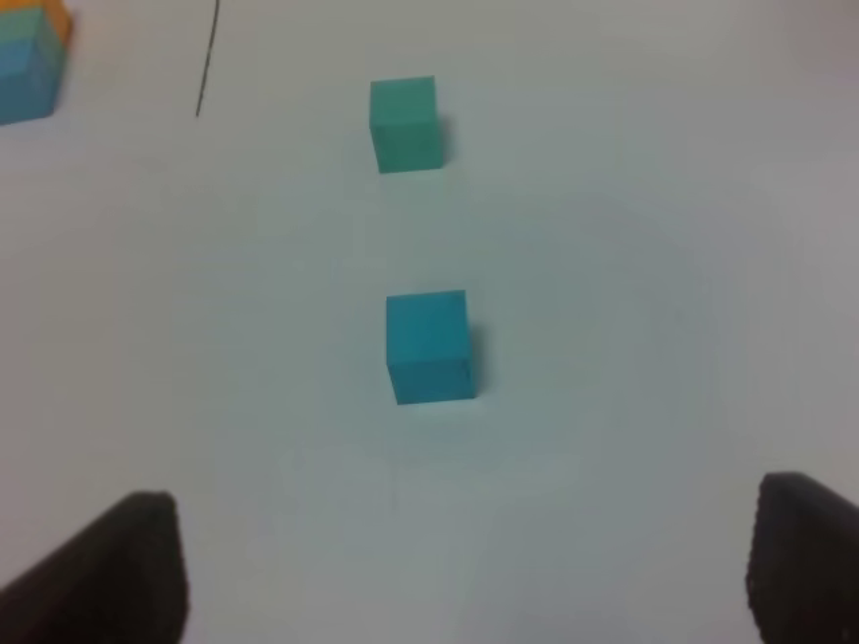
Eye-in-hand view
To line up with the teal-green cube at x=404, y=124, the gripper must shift left.
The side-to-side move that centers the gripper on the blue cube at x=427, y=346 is 0.3 cm to the left.
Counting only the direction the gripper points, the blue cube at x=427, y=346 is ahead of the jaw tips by 25.0 cm.
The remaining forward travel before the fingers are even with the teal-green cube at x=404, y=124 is 39.3 cm.
